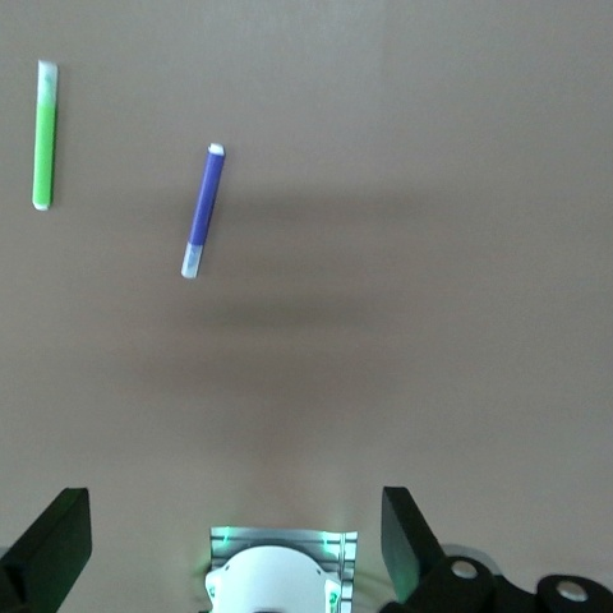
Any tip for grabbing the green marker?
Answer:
Close the fingers across its narrow width near the middle so it doesn't tip or roll.
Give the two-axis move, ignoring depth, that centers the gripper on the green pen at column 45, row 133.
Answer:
Shift 0.195 meters to the left and 0.200 meters up.
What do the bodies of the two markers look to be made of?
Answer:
Probably plastic
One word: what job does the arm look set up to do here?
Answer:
Picking
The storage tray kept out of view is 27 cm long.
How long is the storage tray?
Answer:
27 cm
